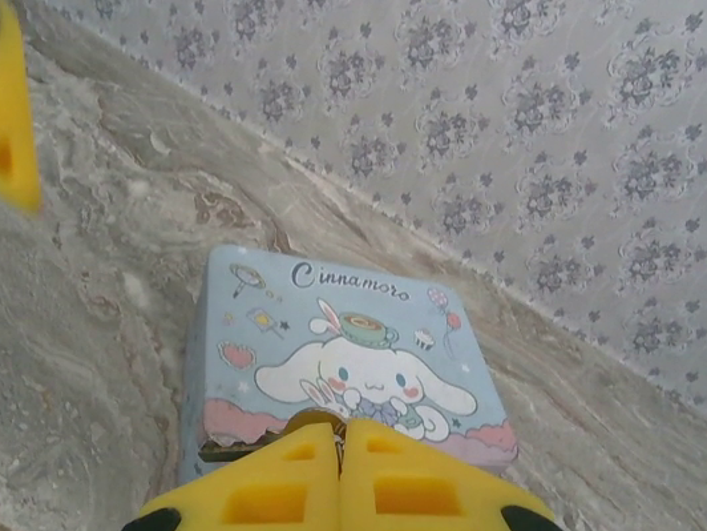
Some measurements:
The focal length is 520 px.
- Along the viewing direction, how far away is the spot at (516, 33)?
- 44.8 centimetres
- Give me the range from the camera to the spot at (128, 505).
- 25.5 centimetres
- Based on this photo, what's the distance between the spot at (520, 72) and the spot at (128, 505)?
- 44.2 centimetres
- The spot at (178, 72) — depth?
- 57.9 centimetres
